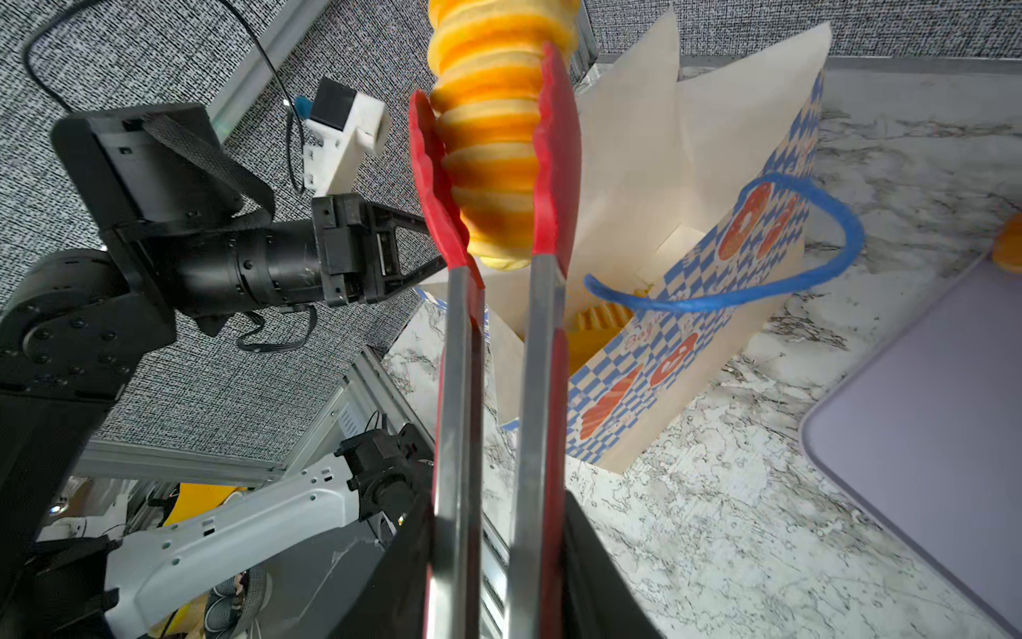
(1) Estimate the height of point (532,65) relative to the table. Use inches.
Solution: Approximately 15.4 inches.
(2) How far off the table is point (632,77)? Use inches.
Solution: Approximately 10.5 inches.
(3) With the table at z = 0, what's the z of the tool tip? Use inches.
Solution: Approximately 14.2 inches.
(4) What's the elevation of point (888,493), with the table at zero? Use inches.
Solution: Approximately 0.0 inches.
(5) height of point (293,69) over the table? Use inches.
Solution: Approximately 14.1 inches.
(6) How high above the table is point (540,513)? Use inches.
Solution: Approximately 14.8 inches.
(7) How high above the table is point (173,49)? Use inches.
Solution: Approximately 18.0 inches.
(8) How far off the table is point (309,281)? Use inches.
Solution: Approximately 13.5 inches.
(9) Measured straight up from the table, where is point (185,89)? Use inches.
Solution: Approximately 16.9 inches.
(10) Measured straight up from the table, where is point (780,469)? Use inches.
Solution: Approximately 0.0 inches.
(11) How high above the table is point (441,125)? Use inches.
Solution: Approximately 15.6 inches.
